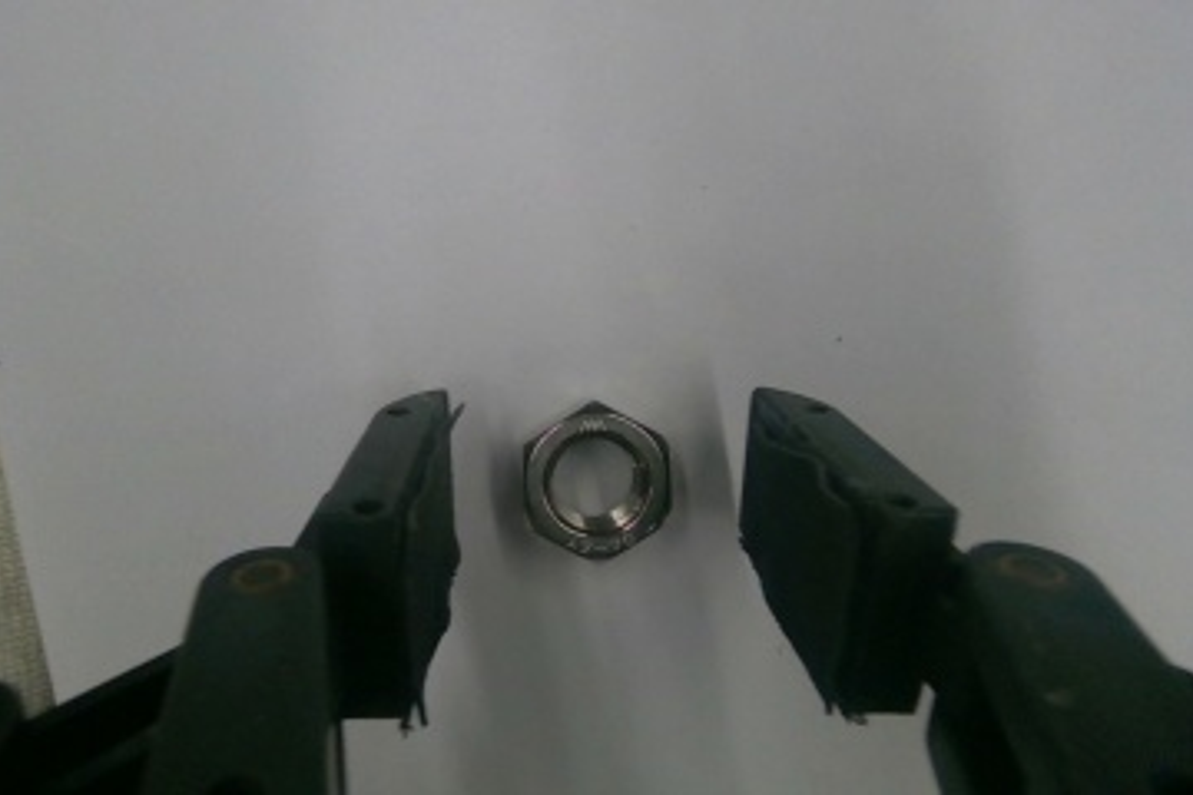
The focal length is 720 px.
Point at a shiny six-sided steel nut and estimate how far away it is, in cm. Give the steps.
Position in the image: (598, 538)
Endpoints: (598, 402), (598, 554)
Size in pixels = 554 - 402 = 152 px
True size ≈ 2.3 cm
Depth = focal length × true size / size in pixels = 720 × 2.3 / 152 = 10.9 cm
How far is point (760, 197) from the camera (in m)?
0.114
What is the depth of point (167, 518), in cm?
11.5
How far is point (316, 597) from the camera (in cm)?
6.2
